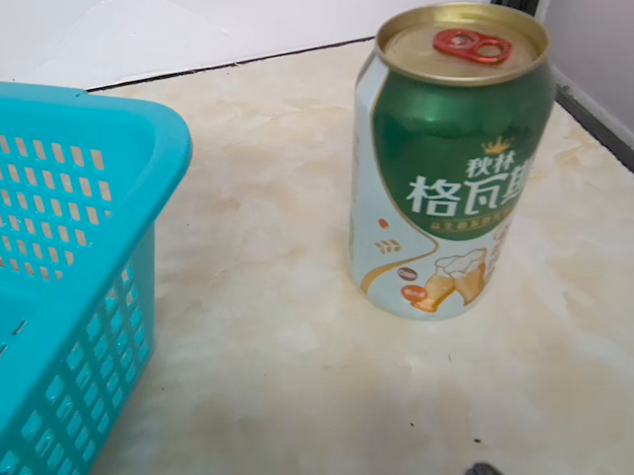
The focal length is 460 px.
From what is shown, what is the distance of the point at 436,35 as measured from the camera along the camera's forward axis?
16.7cm

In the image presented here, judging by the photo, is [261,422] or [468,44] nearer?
[468,44]

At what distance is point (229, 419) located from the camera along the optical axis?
190 millimetres

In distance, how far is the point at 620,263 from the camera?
0.249 m

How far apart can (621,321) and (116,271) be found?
21.5 cm

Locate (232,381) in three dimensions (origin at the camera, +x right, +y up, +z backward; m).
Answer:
(-0.039, -0.060, -0.201)

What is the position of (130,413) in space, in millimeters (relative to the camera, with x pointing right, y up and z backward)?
(-82, -72, -190)

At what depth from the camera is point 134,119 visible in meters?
0.161

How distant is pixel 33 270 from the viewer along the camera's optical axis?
0.717 feet

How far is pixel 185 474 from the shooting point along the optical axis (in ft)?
0.575

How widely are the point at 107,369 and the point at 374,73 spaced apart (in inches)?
5.23

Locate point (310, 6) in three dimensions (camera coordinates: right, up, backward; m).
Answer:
(-0.010, 0.204, -0.434)

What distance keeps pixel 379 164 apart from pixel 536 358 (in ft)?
0.356

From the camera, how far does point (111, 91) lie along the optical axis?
0.389m

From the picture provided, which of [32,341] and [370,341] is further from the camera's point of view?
[370,341]

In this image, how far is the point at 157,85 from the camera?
38.8 centimetres

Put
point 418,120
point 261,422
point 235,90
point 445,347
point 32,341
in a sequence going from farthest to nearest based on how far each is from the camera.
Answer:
point 235,90 > point 445,347 > point 261,422 > point 418,120 > point 32,341

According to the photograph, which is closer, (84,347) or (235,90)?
(84,347)

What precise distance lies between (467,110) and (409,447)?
0.118 metres

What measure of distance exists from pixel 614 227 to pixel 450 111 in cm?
15.9

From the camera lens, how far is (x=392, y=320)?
0.224 m

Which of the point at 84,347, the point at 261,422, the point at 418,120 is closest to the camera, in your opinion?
the point at 84,347

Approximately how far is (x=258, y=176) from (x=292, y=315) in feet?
0.349
